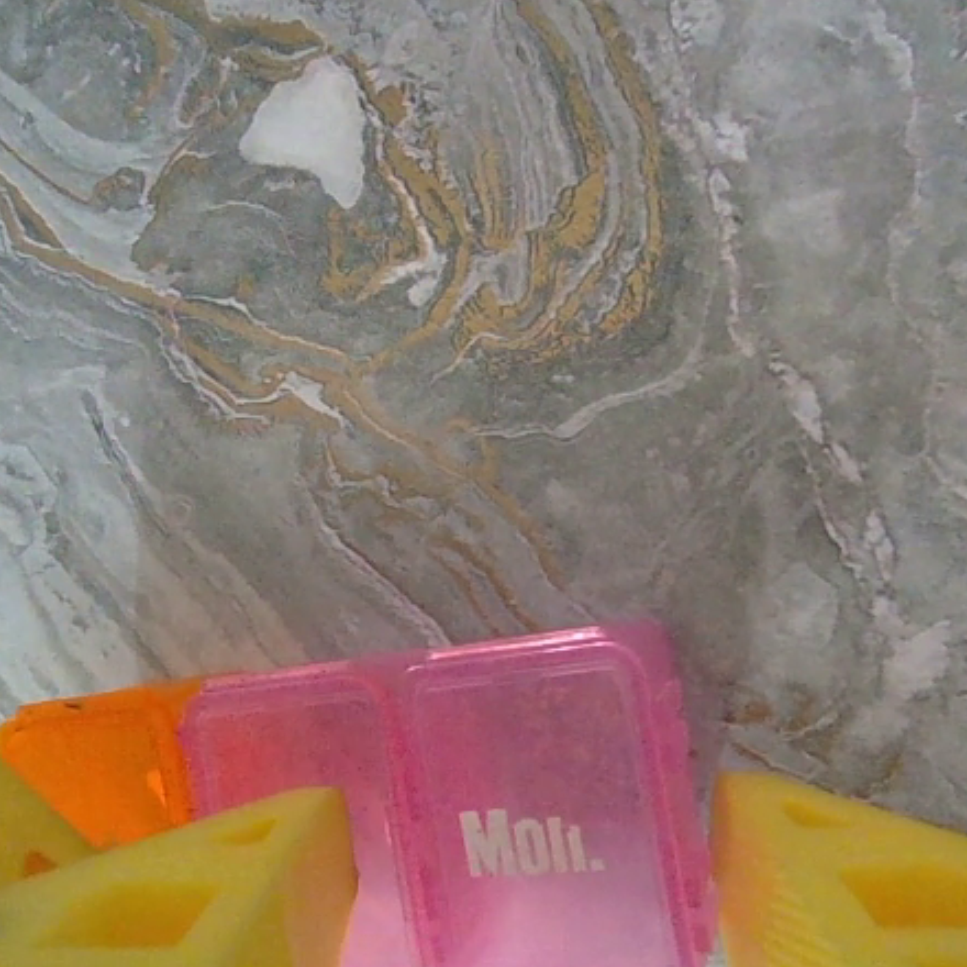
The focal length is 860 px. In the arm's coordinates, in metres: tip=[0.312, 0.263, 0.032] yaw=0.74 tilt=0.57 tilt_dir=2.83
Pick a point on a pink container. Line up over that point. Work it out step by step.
Pink container: pixel (528, 737)
Spot straight below the gripper: (529, 820)
Offset right in the picture ~ 0.002 m
Offset up in the picture ~ 0.010 m
Picture right, in the arm's axes = (cos(yaw), sin(yaw)) = (cos(0.74), sin(0.74)) = (0.738, 0.674)
Picture up, in the arm's axes = (-sin(yaw), cos(yaw)) = (-0.674, 0.738)
Move = offset right * picture right + offset up * picture up = 0.002 * (0.738, 0.674) + 0.010 * (-0.674, 0.738) = (-0.005, 0.009) m
New position = tip + move = (0.312, 0.263) + (-0.005, 0.009) = (0.307, 0.272) m
Length of the move = sqrt((-0.005)**2 + 0.009**2) = 0.010 m
Lined up before moving (within 0.02 m)? 0.010 < 0.02, so yes
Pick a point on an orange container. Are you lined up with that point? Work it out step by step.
Orange container: pixel (89, 763)
Spot straight below the gripper: (529, 820)
Offset right in the picture ~ -0.052 m
Offset up in the picture ~ 0.004 m
Picture right, in the arm's axes = (cos(yaw), sin(yaw)) = (cos(0.74), sin(0.74)) = (0.738, 0.674)
Picture up, in the arm's axes = (-sin(yaw), cos(yaw)) = (-0.674, 0.738)
Move = offset right * picture right + offset up * picture up = -0.052 * (0.738, 0.674) + 0.004 * (-0.674, 0.738) = (-0.041, -0.032) m
New position = tip + move = (0.312, 0.263) + (-0.041, -0.032) = (0.271, 0.231) m
Length of the move = sqrt((-0.041)**2 + (-0.032)**2) = 0.052 m
Lined up (within 0.02 m)? 0.052 >= 0.02, so no
